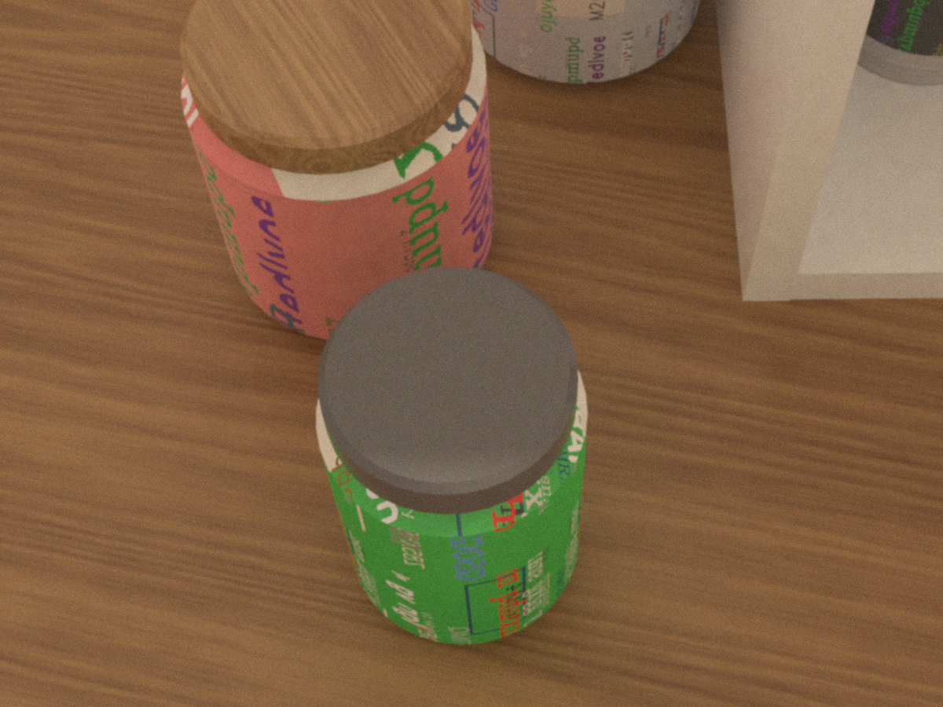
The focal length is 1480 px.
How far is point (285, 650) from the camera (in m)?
0.42
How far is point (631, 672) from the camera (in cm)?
41.4
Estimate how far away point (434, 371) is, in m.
0.34
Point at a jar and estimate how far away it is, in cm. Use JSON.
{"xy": [339, 144], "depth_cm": 38.4}
